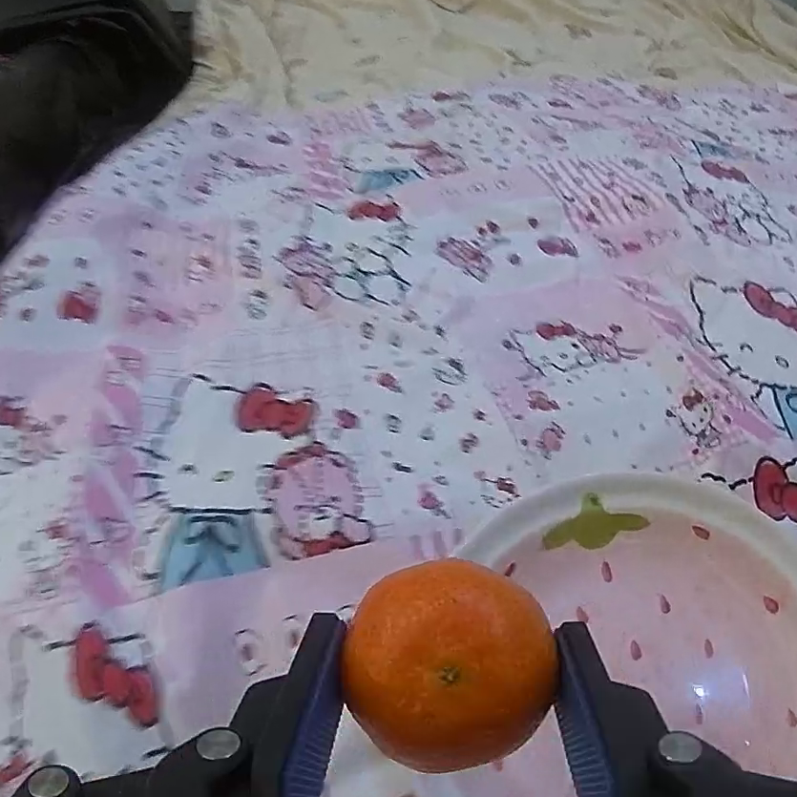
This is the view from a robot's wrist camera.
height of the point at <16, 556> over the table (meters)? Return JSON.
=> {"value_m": 0.035}
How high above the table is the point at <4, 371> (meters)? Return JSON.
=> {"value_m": 0.052}
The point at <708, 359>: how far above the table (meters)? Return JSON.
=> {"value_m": 0.000}
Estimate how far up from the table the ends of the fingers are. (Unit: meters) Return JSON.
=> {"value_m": 0.096}
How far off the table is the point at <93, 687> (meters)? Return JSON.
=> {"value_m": 0.023}
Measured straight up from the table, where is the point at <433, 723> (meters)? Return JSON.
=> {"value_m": 0.122}
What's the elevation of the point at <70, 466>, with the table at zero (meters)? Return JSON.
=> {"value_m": 0.032}
